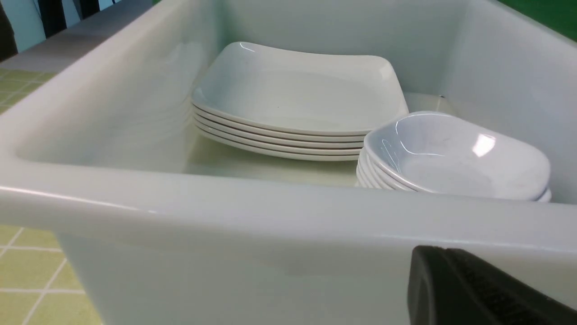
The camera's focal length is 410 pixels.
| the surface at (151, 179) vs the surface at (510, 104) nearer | the surface at (151, 179) |
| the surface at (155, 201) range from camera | 14.2 centimetres |
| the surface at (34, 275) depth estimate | 29.0 centimetres |
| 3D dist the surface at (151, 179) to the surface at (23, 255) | 22.0 centimetres |
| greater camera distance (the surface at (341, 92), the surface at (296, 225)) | the surface at (341, 92) |
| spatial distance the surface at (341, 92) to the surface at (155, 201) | 40.6 centimetres |
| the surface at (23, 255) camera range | 30.4 centimetres |
